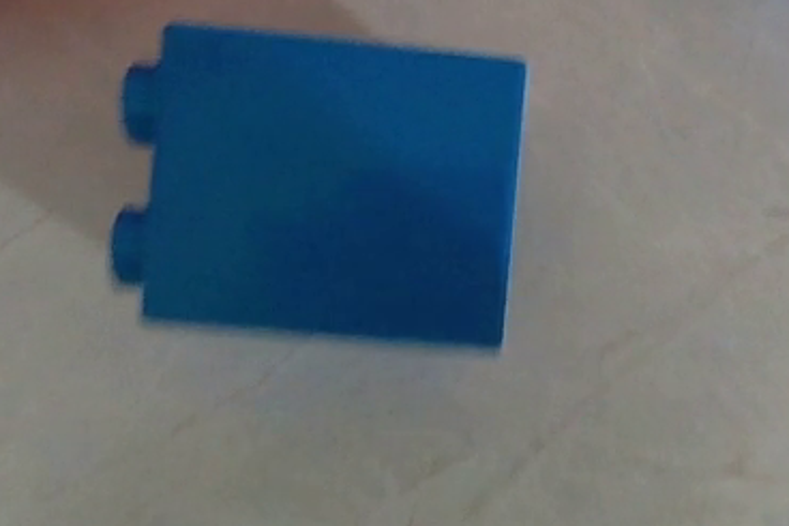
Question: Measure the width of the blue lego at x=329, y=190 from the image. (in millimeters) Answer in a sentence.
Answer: Edge to edge, the blue lego at x=329, y=190 spans 38 mm.

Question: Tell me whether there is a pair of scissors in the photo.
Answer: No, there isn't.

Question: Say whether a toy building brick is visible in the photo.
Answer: Yes, a toy building brick is visible.

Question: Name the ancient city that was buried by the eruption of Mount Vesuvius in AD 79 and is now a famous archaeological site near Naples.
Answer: The city was Pompeii.

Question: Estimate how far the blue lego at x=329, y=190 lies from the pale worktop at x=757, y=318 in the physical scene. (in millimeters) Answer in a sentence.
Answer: The pale worktop at x=757, y=318 and the blue lego at x=329, y=190 sit about 70 mm from each other.

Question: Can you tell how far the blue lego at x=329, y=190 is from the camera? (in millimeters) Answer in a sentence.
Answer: The blue lego at x=329, y=190 lies at roughly 88 mm from the camera.

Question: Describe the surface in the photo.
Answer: A pale, faintly veined surface

